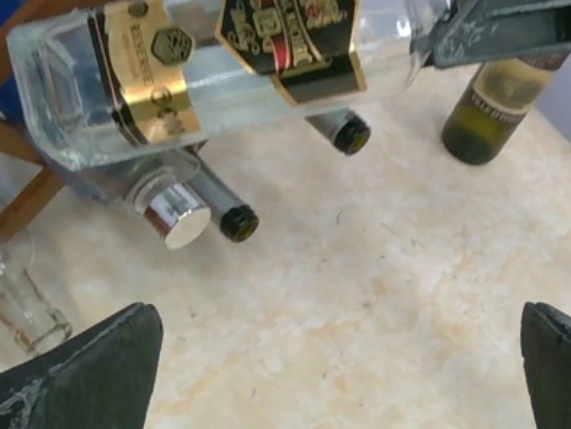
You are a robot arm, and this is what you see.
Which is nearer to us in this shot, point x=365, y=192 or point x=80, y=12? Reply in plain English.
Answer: Pretty sure it's point x=80, y=12.
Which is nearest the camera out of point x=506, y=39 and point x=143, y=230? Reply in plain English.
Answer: Going with point x=506, y=39.
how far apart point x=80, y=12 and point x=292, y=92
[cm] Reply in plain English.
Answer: About 10.7 centimeters, straight-line.
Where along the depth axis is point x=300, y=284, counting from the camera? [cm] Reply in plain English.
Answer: Somewhere near 55.2 centimeters.
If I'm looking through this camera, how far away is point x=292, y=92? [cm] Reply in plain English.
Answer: Estimated at 30.9 centimeters.
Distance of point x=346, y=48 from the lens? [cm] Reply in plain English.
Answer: Its depth is about 30.3 centimeters.
